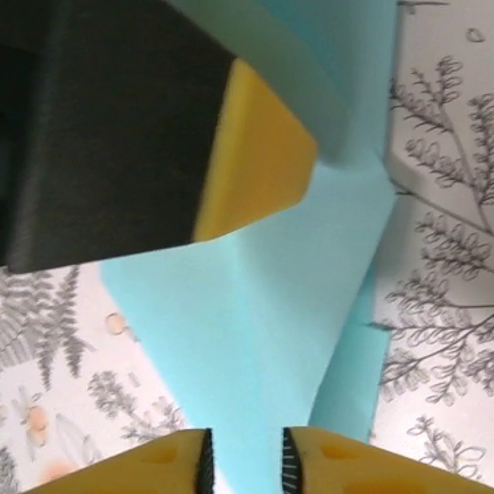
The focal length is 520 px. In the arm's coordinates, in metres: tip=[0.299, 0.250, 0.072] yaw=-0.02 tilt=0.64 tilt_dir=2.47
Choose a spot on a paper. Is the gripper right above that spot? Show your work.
Paper: at (272, 321)
Going straight down, the gripper lands at: (356, 366)
Gap right in the image: about -0.025 m
Gap up in the image: about 0.010 m
Image right, in the arm's axes = (cos(yaw), sin(yaw)) = (cos(-0.02), sin(-0.02)) = (1.000, -0.020)
Image up, in the arm's axes = (-sin(yaw), cos(yaw)) = (0.020, 1.000)
Move = gap right * image right + gap up * image up = -0.025 * (1.000, -0.020) + 0.010 * (0.020, 1.000) = (-0.025, 0.011) m
Target = tip + move = (0.299, 0.250) + (-0.025, 0.011) = (0.274, 0.261) m
Distance to move = sqrt((-0.025)^2 + 0.011^2) = 0.027 m
Lined up (within 0.02 m)? 0.027 >= 0.02, so no
